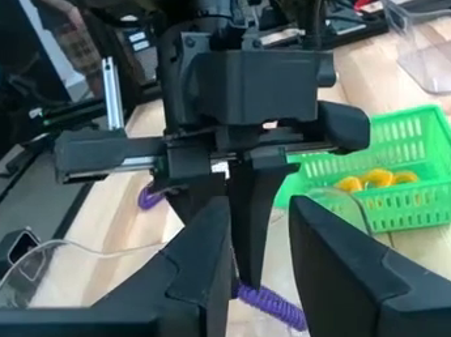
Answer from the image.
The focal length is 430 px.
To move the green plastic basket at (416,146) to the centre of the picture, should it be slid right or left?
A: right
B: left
B: left
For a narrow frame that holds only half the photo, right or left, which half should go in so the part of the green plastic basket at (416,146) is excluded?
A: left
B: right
A: left
